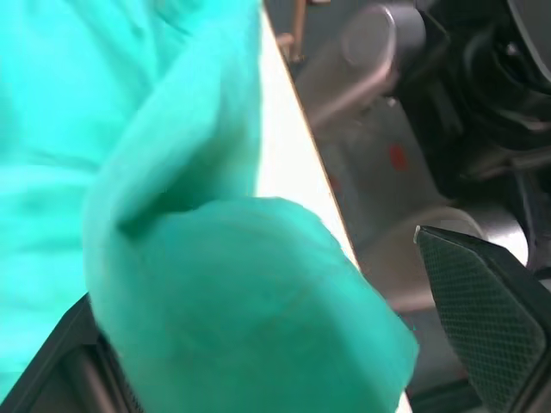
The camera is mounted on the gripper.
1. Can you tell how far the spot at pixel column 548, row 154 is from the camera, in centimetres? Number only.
28.5
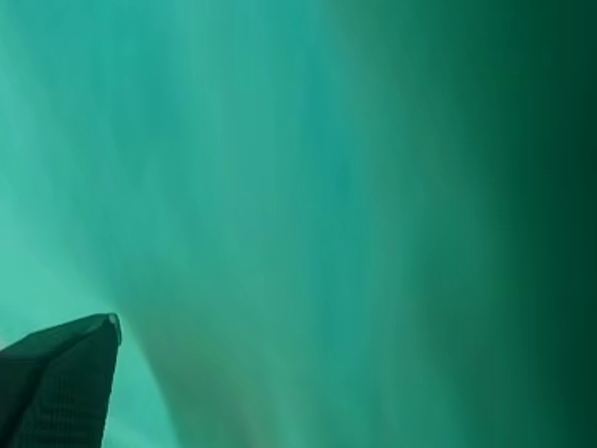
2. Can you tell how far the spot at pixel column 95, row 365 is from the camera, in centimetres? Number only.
9.0
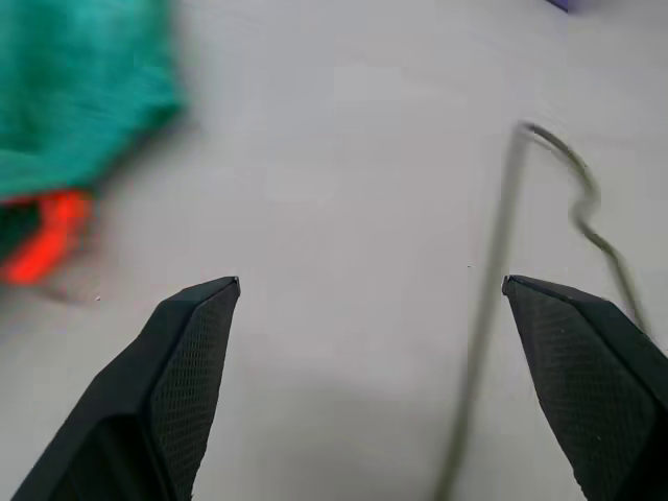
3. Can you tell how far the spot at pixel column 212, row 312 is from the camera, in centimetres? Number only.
8.4
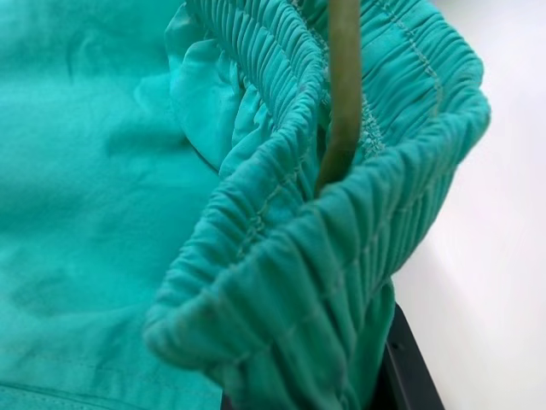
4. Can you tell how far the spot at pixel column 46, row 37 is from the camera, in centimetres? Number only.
15.1
